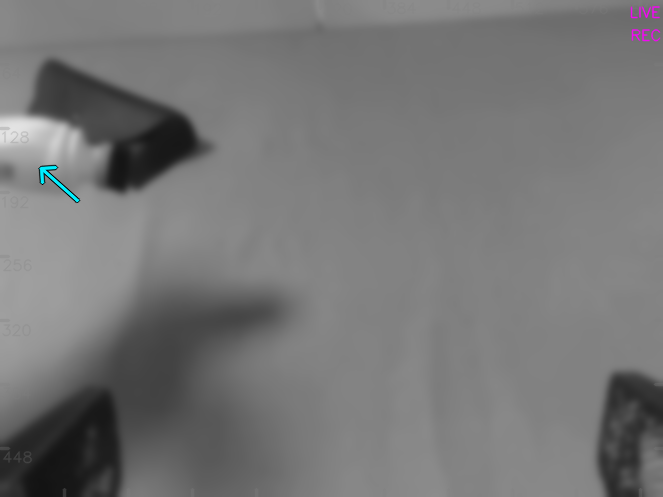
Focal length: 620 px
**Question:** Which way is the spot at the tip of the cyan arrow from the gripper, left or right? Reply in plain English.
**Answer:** Measured against the claw, the spot at the tip of the cyan arrow lies left.

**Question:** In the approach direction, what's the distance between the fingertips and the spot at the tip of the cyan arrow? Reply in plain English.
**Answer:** Counting only the direction the gripper points, the spot at the tip of the cyan arrow is ahead of the jaw tips by 226 millimeters.

